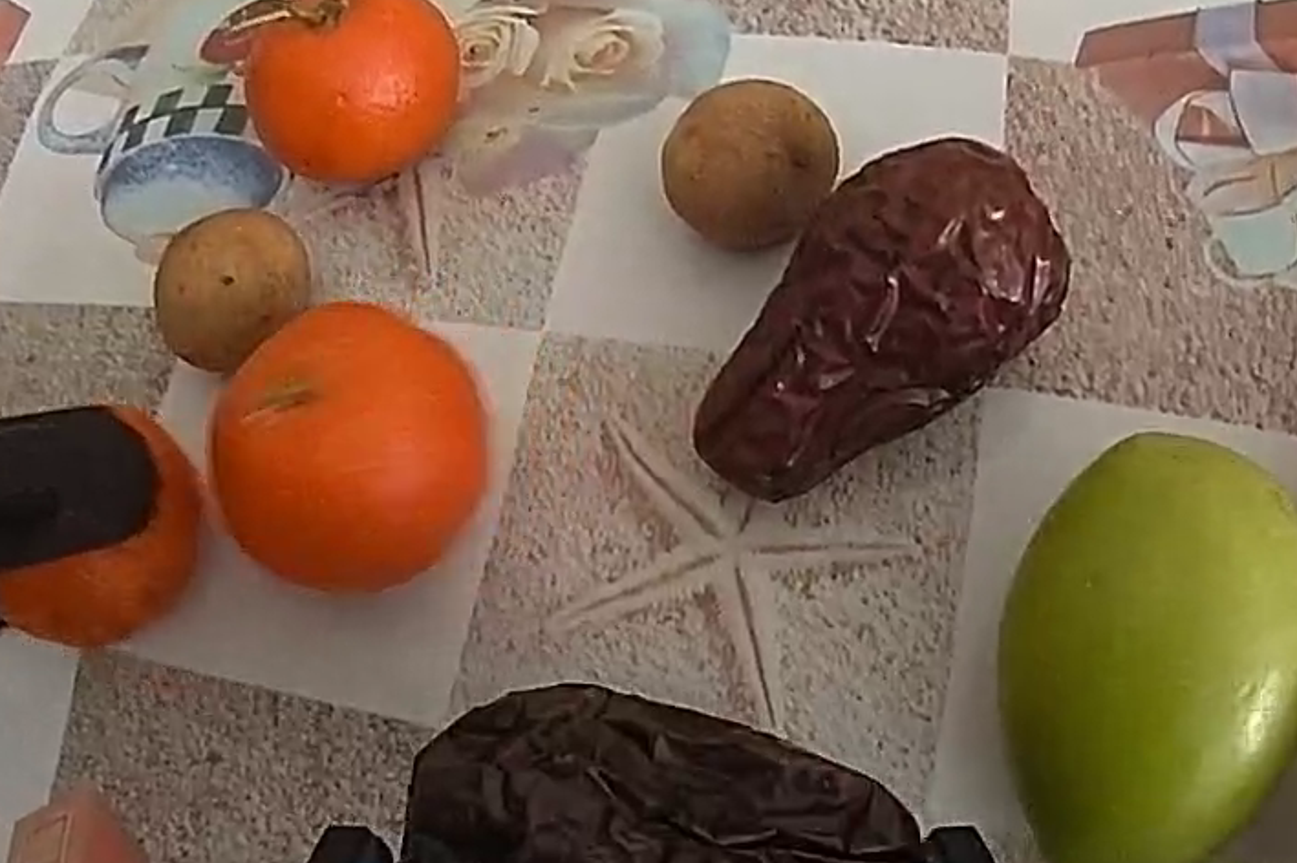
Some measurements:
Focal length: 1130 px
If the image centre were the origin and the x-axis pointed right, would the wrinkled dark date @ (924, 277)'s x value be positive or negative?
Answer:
positive
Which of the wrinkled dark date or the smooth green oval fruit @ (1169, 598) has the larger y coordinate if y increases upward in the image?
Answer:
the wrinkled dark date
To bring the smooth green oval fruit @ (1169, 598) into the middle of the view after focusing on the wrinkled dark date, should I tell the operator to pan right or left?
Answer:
right
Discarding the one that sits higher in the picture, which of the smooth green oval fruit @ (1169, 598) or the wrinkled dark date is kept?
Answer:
the smooth green oval fruit
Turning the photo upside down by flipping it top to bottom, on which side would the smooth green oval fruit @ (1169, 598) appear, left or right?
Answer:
right
